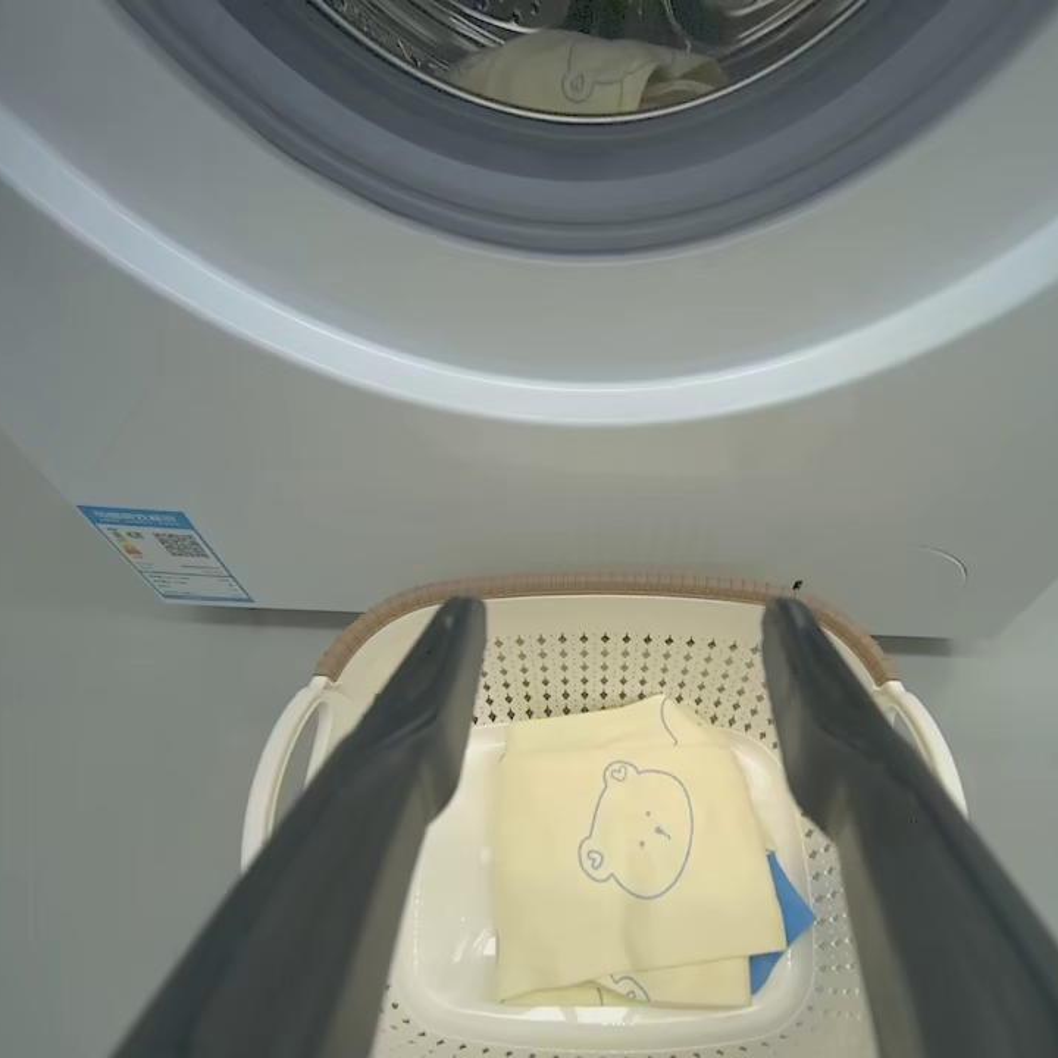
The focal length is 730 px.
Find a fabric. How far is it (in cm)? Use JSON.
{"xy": [634, 883], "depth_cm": 40.7}
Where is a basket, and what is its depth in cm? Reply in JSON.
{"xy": [607, 641], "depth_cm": 40.8}
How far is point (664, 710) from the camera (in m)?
0.44
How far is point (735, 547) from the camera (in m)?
0.41
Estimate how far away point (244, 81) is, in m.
0.23
